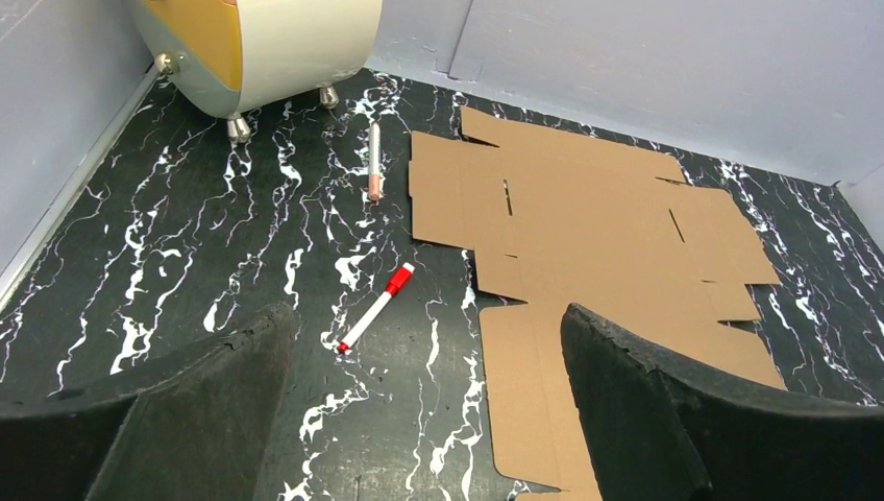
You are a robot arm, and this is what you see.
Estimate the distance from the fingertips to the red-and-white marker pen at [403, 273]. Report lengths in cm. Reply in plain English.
It's 29.9 cm.

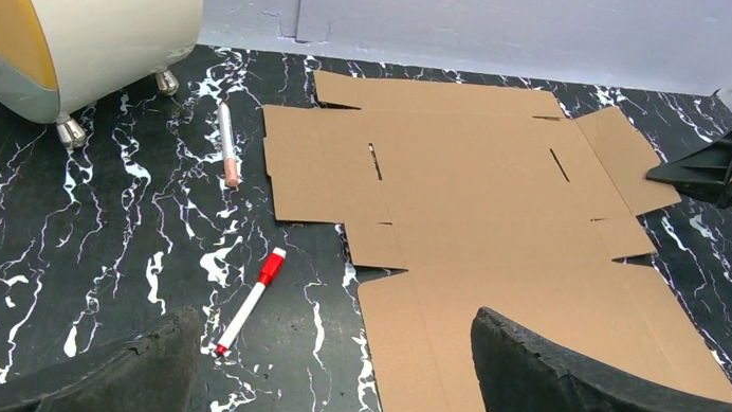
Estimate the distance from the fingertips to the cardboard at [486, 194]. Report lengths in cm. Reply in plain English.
It's 43.8 cm.

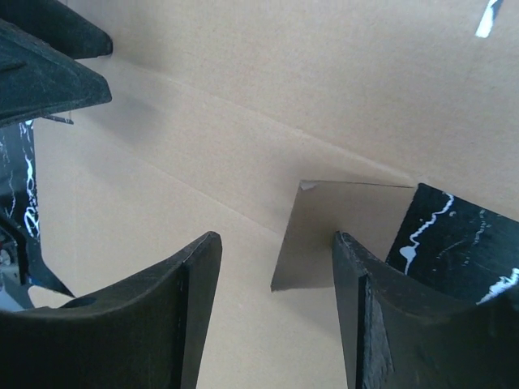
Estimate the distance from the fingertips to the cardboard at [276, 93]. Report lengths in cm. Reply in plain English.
It's 7.5 cm.

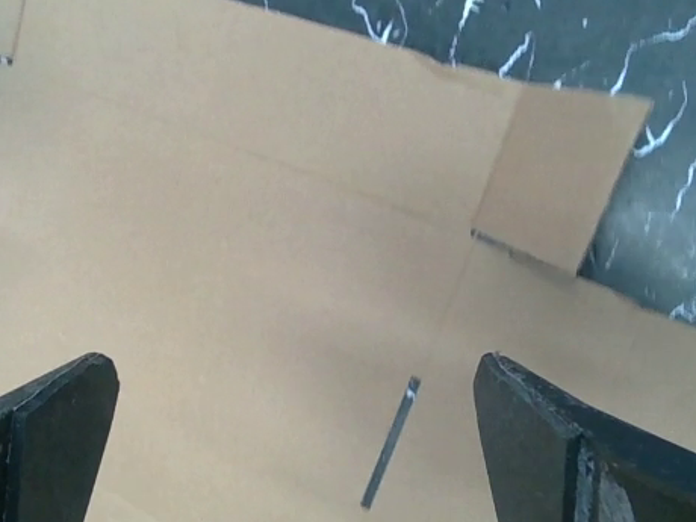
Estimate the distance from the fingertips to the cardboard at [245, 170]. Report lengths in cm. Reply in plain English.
It's 15.9 cm.

